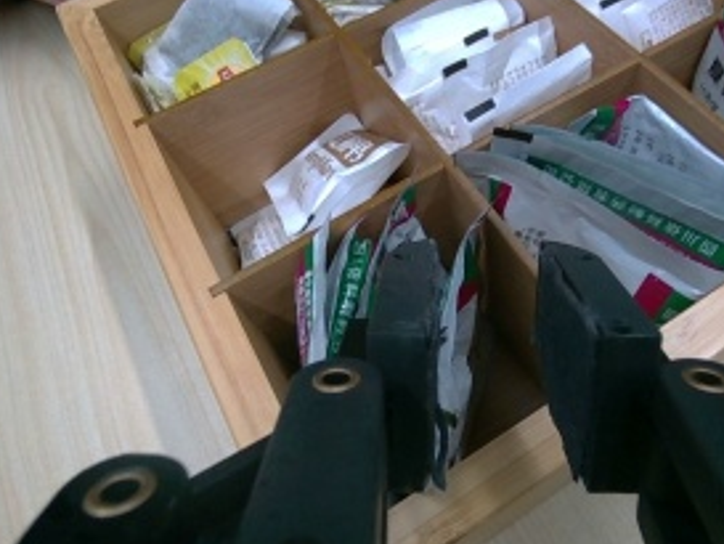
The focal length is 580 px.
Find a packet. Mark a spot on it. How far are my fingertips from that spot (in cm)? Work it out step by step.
Where the fingertips would meet: at (482, 282), depth ≈ 11.2 cm
Packet: at (346, 163), depth ≈ 18.4 cm
Ahead = object depth - fingertip depth = 18.4 - 11.2 = 7.2 cm
Right of the fingertips ≈ -3.8 cm
Down from the fingertips ≈ -3.4 cm
Distance = sqrt(ahead^2 + right^2 + down^2) = sqrt(7.2^2 + (-3.8)^2 + (-3.4)^2) = 8.8 cm
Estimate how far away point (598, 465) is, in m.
0.076
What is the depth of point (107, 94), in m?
0.187
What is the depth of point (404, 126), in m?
0.174
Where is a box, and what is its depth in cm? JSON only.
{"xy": [200, 149], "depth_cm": 19.6}
